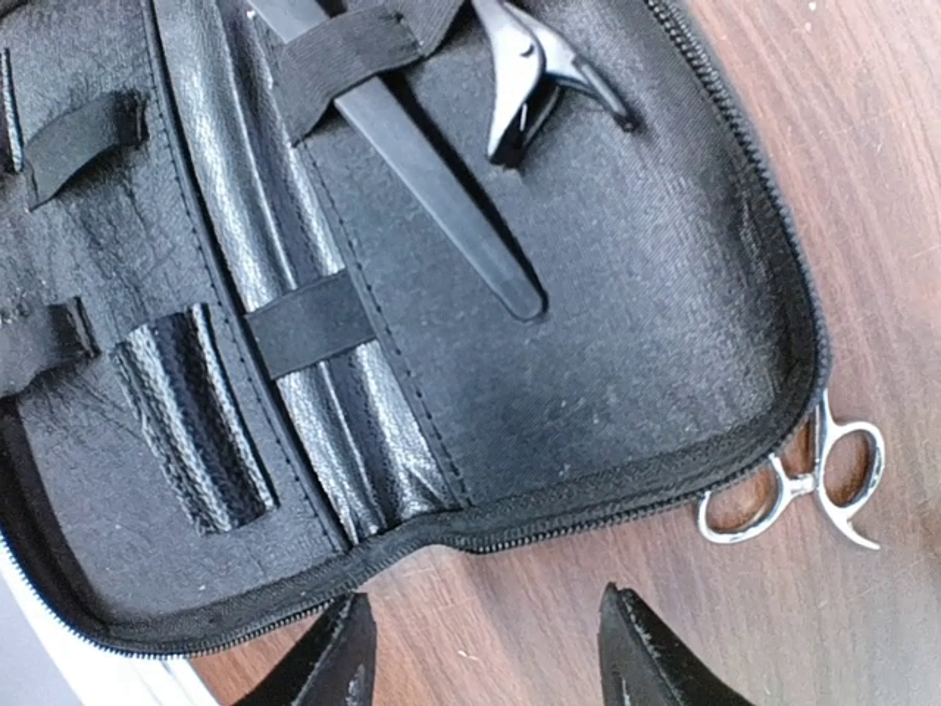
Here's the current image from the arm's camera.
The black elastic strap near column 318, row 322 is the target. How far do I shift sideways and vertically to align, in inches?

left 1.5 inches / up 1.9 inches

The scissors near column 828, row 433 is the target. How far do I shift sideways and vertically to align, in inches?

right 3.4 inches / up 1.1 inches

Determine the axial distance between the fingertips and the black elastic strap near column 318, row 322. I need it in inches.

1.6 inches

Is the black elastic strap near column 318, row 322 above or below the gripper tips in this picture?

above

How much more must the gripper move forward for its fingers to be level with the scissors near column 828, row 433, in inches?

0.9 inches

